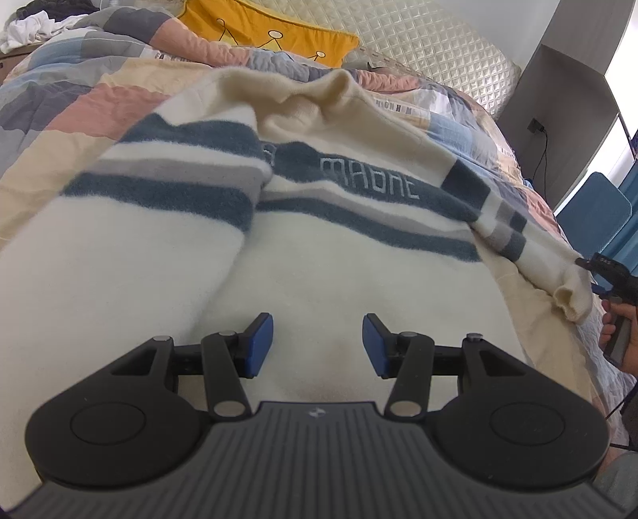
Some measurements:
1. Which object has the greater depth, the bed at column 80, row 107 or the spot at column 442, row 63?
The spot at column 442, row 63.
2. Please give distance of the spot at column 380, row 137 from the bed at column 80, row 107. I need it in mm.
503 millimeters.
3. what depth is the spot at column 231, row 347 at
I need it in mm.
100 millimeters.
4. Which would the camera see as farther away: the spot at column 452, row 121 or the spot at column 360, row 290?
The spot at column 452, row 121.
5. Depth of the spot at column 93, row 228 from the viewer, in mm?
151 millimeters.
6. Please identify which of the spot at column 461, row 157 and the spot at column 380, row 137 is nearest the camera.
The spot at column 380, row 137.
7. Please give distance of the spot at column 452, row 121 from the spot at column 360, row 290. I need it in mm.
806 millimeters.
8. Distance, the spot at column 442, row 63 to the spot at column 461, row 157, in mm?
657 millimeters.
